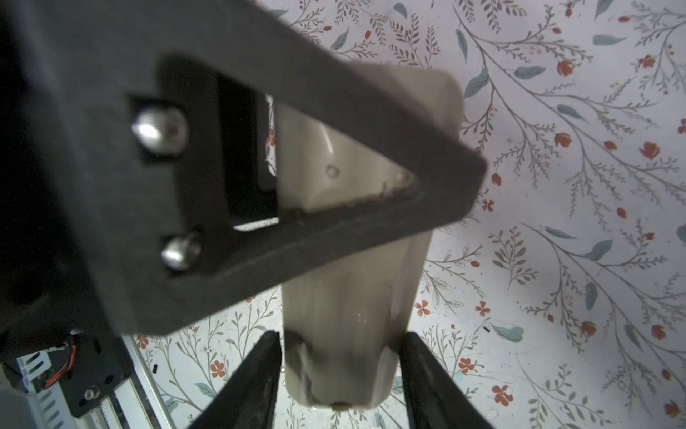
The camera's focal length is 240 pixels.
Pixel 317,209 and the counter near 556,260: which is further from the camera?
the counter near 556,260
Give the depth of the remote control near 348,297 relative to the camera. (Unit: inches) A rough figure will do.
3in
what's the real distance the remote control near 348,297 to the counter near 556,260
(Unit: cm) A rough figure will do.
25cm
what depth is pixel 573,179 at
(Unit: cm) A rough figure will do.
23cm
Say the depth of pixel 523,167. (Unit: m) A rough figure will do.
0.24m
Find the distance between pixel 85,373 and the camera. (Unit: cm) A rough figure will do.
25cm
